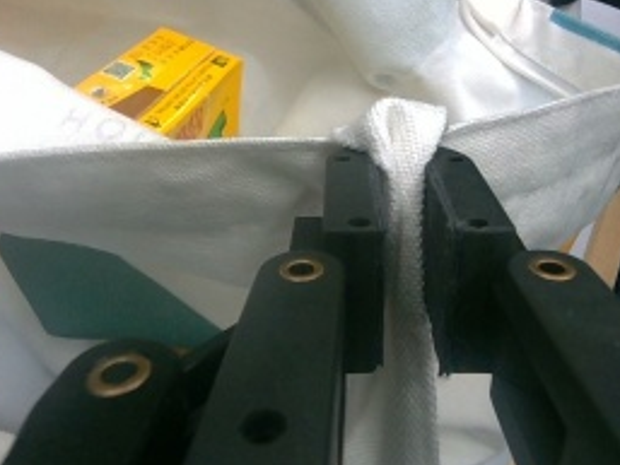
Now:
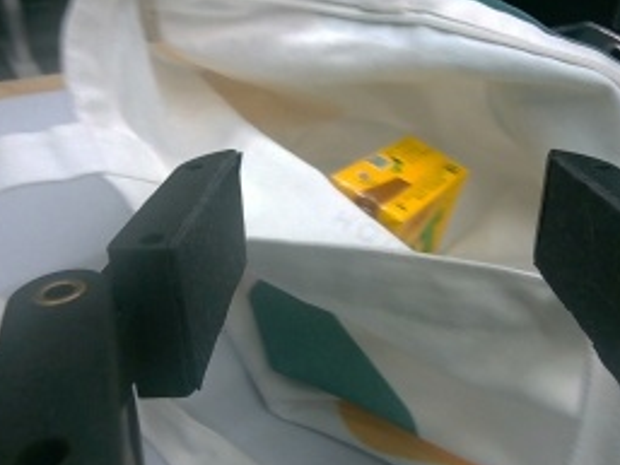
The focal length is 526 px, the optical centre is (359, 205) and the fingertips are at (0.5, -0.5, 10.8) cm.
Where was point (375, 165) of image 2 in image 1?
[115, 75]
